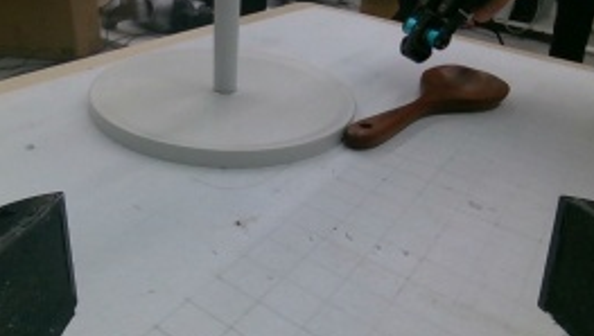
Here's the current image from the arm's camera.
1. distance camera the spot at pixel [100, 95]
It's roughly 359 millimeters from the lens.
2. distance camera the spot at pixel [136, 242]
It's roughly 241 millimeters from the lens.
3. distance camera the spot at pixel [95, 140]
It's roughly 323 millimeters from the lens.
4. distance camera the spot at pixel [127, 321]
It's roughly 198 millimeters from the lens.
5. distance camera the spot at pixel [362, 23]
It's roughly 674 millimeters from the lens.
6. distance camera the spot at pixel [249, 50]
It's roughly 486 millimeters from the lens.
